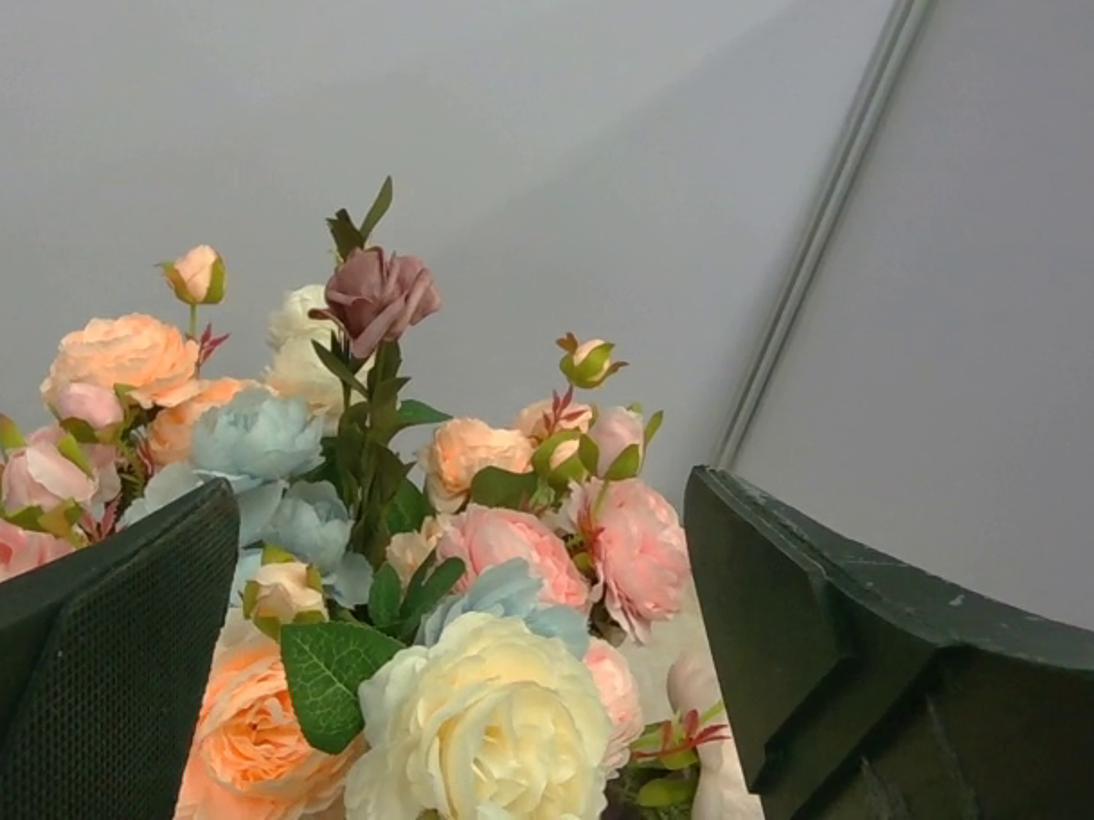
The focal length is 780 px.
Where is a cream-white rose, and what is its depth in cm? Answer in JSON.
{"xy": [488, 729], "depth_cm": 19.5}
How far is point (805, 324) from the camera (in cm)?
106.3
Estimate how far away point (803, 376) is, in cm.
106.6
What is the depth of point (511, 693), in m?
0.197
